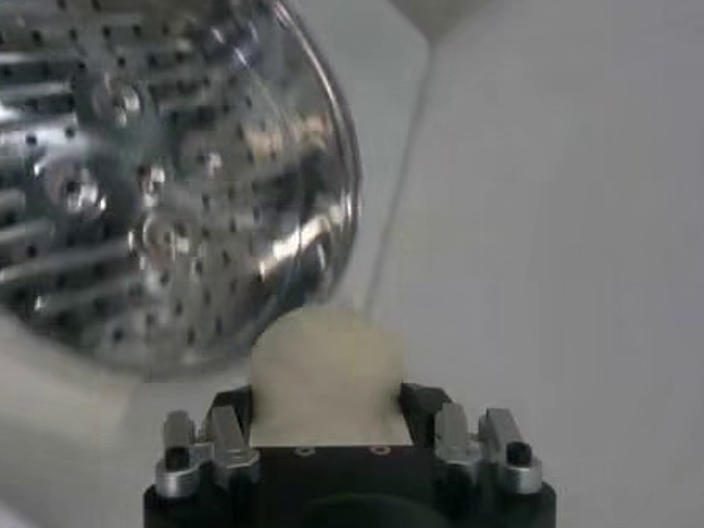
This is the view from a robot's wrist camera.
1. How far does the spot at pixel (676, 111) lie from the point of view of this shot?
A: 53 centimetres B: 13 centimetres C: 26 centimetres
A: 53 centimetres
2. Which of the spot at pixel (322, 30) or the spot at pixel (109, 153) is the shorter distance from the camera?
A: the spot at pixel (109, 153) B: the spot at pixel (322, 30)
A: the spot at pixel (109, 153)
3. Would the spot at pixel (60, 366) be farther from the viewpoint than the spot at pixel (51, 155)?
A: No B: Yes
B: Yes
4. Depth estimate for the spot at pixel (355, 71), please.
A: 75 centimetres B: 40 centimetres
A: 75 centimetres
